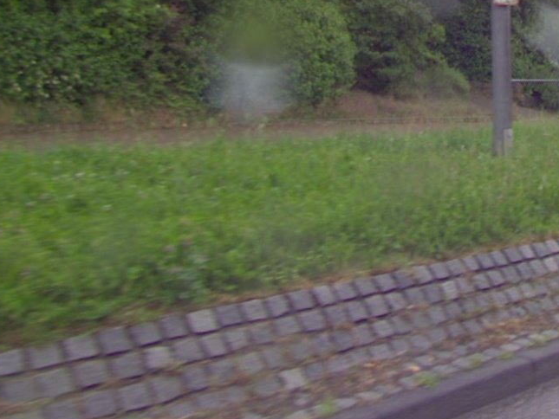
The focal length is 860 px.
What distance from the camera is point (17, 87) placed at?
11363mm

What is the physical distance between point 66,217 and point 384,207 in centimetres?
174

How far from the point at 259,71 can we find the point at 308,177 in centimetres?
819

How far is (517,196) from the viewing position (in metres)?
5.64

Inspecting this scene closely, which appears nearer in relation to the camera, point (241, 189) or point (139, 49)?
point (241, 189)

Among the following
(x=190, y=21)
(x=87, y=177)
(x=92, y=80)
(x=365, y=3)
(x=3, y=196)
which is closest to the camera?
(x=3, y=196)

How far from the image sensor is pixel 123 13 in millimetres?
11945

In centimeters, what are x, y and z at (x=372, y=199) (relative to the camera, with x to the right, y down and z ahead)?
(55, -5, 519)

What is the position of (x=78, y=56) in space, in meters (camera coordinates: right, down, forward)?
(-2.56, -1.95, 12.01)

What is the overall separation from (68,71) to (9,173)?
261 inches

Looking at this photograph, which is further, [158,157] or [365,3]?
[365,3]

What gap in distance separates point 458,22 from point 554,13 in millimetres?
3779

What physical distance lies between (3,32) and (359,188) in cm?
730

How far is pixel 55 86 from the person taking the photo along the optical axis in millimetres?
11657

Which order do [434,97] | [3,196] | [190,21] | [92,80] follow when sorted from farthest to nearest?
[434,97] > [190,21] > [92,80] > [3,196]

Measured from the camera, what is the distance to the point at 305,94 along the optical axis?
47.1ft

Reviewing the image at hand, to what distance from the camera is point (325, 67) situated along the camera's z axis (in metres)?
14.6

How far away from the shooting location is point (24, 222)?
4.45 m

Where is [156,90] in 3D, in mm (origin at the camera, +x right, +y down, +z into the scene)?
(-1666, -1611, 12598)

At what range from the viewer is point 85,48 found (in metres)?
12.1

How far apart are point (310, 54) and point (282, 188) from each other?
9183 mm

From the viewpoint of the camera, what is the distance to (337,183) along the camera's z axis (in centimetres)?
571
